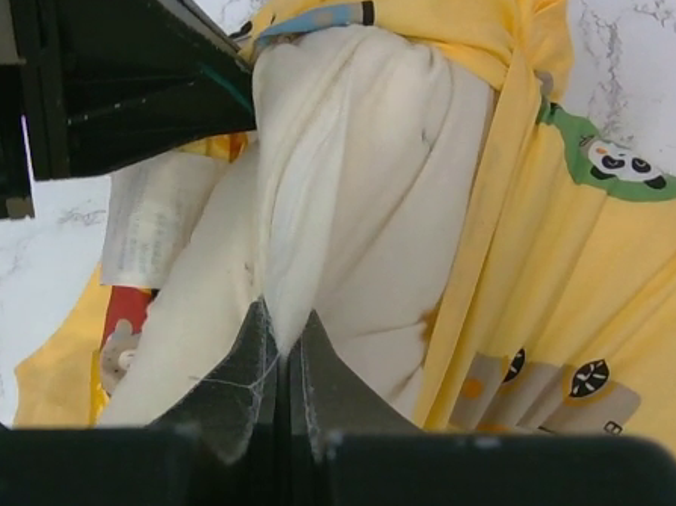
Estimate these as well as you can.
**Which is further off, the spot at [52, 98] or the spot at [44, 192]?**
The spot at [44, 192] is the more distant one.

**How far does the camera sit from the spot at [581, 83]? (Unit: mm)**
The depth is 396 mm.

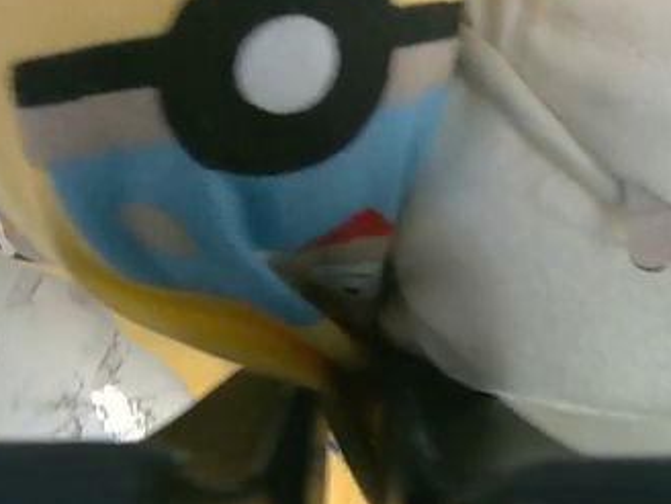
**Which is further off, the spot at [606, 95] or the spot at [256, 363]?**
The spot at [256, 363] is the more distant one.

**How far does the camera sit from the spot at [50, 318]? (Unit: mm)**
The depth is 226 mm.

